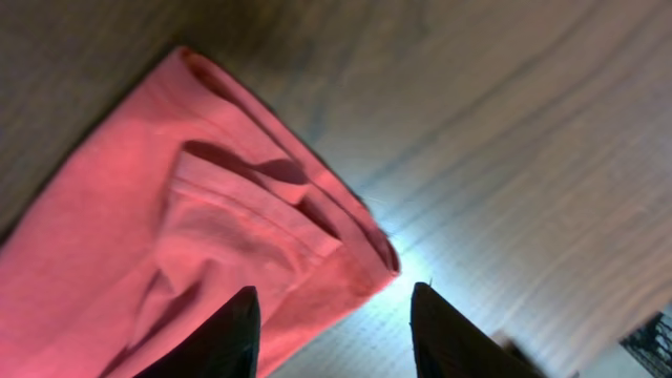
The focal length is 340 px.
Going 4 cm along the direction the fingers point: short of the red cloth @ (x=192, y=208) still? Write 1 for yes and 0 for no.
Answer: 1
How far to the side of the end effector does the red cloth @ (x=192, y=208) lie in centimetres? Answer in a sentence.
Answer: The off-center distance of the red cloth @ (x=192, y=208) from the gripper centerline is 7.4 cm to the left.
